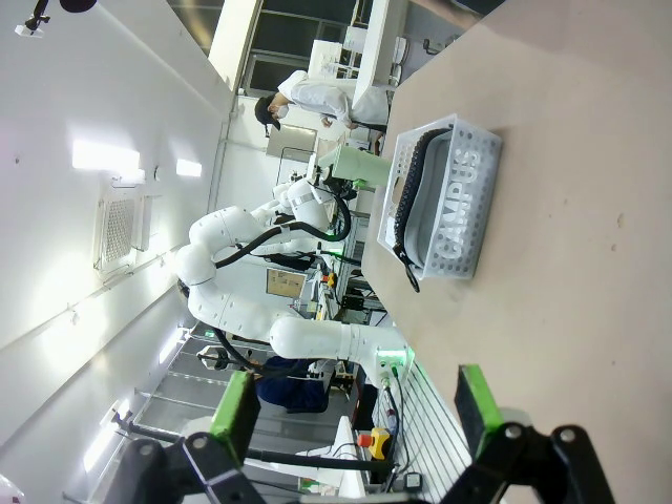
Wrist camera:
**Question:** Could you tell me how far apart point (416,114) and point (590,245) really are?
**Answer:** 676 mm.

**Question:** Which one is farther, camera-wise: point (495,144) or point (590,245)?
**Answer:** Point (495,144).

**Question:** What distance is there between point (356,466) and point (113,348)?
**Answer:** 3015 mm.

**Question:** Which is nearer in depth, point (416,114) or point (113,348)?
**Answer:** Point (416,114).

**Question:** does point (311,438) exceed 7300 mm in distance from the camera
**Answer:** No.

